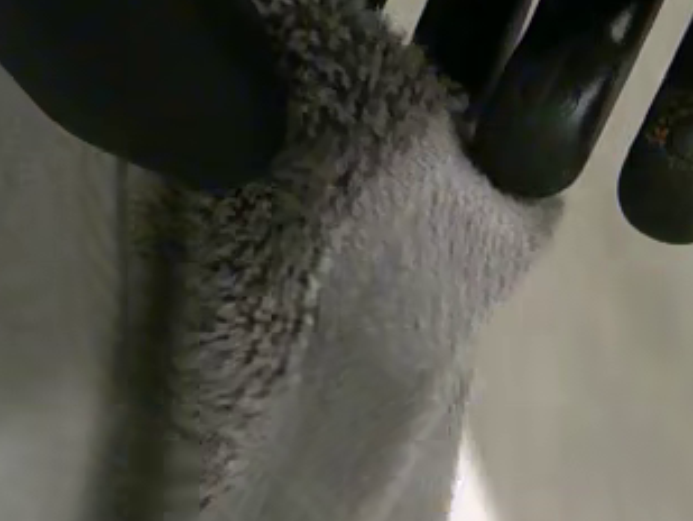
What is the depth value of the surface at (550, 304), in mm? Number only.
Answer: 621
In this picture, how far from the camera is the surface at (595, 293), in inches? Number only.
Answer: 23.9
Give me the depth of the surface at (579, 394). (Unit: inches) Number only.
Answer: 24.3
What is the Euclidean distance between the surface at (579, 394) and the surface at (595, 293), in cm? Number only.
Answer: 7.2
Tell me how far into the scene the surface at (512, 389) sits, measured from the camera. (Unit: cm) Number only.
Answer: 63.6
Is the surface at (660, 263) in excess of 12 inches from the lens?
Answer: Yes
